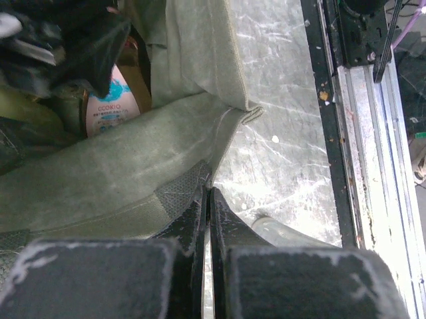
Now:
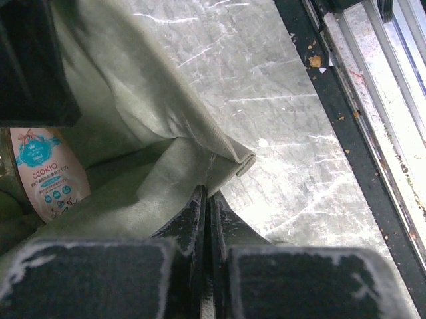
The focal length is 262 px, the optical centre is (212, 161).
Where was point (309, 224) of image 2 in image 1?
[291, 208]
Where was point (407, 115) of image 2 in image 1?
[374, 150]
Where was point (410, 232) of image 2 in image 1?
[357, 236]
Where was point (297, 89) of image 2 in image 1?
[309, 109]
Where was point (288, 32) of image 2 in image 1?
[312, 69]
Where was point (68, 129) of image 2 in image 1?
[143, 79]
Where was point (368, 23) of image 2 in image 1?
[364, 81]
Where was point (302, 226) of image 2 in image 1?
[286, 209]
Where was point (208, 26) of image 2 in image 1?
[260, 46]
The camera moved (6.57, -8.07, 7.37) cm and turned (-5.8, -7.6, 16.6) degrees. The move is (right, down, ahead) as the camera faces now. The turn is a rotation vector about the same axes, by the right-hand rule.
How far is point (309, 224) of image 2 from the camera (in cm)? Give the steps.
Same point in image 1: (291, 208)
Lens distortion: small
Corrected for the turn = (291, 208) rotated by (5.8, 7.6, -16.6) degrees = (336, 152)
Parallax in y = 152 - 224 = -72 px
Pixels from centre = 152 - 161 = -9 px
Depth = (focal length · move down - pixels from centre · move ahead) / parallax = (262 · (-8.07) - (-9) · 7.37) / (-72) = (-2114.34 - (-66.33)) / (-72) = -2048.01 / (-72) = 28.4 cm
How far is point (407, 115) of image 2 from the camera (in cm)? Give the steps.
Same point in image 1: (374, 150)
Lens distortion: small
Corrected for the turn = (374, 150) rotated by (5.8, 7.6, -16.6) degrees = (415, 64)
Parallax in y = 64 - 115 = -51 px
Pixels from centre = 64 - 161 = -97 px
Depth = (focal length · move down - pixels from centre · move ahead) / parallax = (262 · (-8.07) - (-97) · 7.37) / (-51) = (-2114.34 - (-714.89)) / (-51) = -1399.45 / (-51) = 27.4 cm
